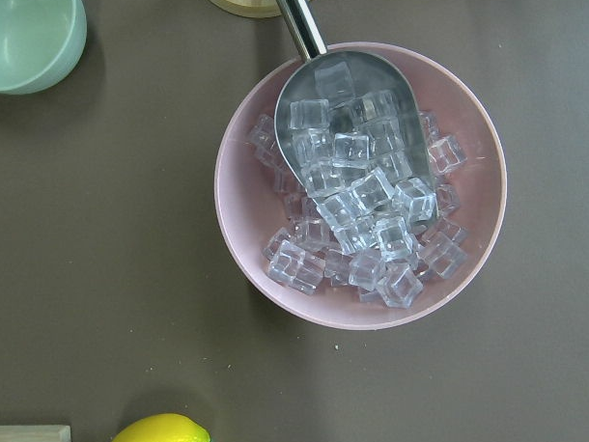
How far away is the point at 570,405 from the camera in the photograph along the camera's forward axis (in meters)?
0.376

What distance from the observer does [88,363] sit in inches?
16.39

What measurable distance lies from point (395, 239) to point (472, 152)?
91 mm

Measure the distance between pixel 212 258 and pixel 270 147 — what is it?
124 millimetres

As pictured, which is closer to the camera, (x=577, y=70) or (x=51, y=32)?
(x=577, y=70)

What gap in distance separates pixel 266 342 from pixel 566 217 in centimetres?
28.2

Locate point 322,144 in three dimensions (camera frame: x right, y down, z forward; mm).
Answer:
(20, -55, 321)

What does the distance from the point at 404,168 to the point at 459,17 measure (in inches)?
7.35

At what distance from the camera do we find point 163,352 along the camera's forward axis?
41.0cm

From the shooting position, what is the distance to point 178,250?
16.32 inches

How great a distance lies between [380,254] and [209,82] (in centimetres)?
23.6

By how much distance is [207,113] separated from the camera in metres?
0.420

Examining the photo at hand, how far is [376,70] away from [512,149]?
0.552ft

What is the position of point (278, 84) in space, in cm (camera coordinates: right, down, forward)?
(-1.2, -9.9, 32.3)

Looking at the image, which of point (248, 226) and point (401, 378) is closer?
point (248, 226)

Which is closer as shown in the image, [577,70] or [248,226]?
[248,226]

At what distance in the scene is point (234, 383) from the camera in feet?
1.323

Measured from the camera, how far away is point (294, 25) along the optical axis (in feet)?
0.956

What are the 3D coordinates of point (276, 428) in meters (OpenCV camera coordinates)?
(-0.016, 0.184, 0.398)

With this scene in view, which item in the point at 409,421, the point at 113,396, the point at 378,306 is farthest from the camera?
the point at 113,396

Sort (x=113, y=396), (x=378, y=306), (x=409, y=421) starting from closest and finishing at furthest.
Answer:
(x=378, y=306)
(x=409, y=421)
(x=113, y=396)

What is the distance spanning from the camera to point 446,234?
1.077 feet

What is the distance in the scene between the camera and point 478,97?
15.63 inches
